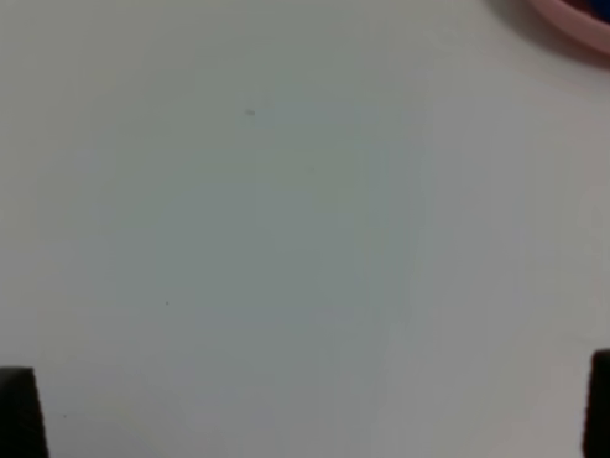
Find which of the spot at (22, 115) and the spot at (26, 358) lies farther from the camera.
spot at (22, 115)
I want to know how far the spot at (139, 445) is from the camera. Give it in cm. Number only.
33.2
From this vantage point, how far off is the spot at (577, 55), in cm? Number only.
46.5
Compute the depth of the spot at (254, 414) in camera coordinates. Give it in cm. Number only.
33.8
I'd like the distance from the camera to the spot at (371, 427). Give it in cm. Number only.
33.2
The spot at (111, 380) — depth, in cm? Number only.
35.1
